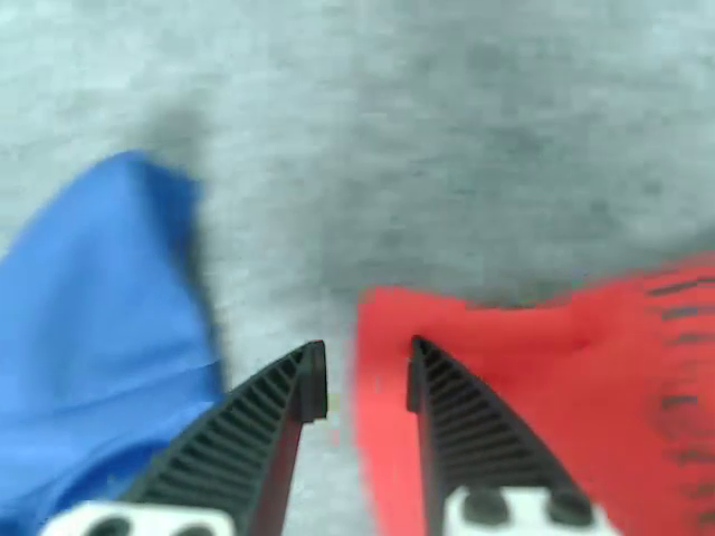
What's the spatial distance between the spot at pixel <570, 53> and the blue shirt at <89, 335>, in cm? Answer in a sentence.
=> Measured point to point, the spot at pixel <570, 53> and the blue shirt at <89, 335> are 14.3 centimeters apart.
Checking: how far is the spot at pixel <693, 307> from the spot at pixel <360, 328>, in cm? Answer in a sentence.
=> From the spot at pixel <693, 307> to the spot at pixel <360, 328> it is 8.8 centimeters.
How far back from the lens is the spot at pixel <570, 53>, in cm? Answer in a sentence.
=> The spot at pixel <570, 53> is at a depth of 13.2 centimeters.
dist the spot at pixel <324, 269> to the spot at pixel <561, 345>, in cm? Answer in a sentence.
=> A straight line from the spot at pixel <324, 269> to the spot at pixel <561, 345> would be 6.7 centimeters long.
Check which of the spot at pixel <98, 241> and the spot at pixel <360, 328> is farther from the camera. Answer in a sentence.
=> Comparing how far the spot at pixel <98, 241> and the spot at pixel <360, 328> are from the camera, the farther is the spot at pixel <360, 328>.
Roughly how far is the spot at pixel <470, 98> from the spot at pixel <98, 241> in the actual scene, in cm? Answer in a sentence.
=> Measured point to point, the spot at pixel <470, 98> and the spot at pixel <98, 241> are 10.1 centimeters apart.
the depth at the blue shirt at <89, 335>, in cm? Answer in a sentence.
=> The z-distance from the camera to the blue shirt at <89, 335> is 12.7 centimeters.
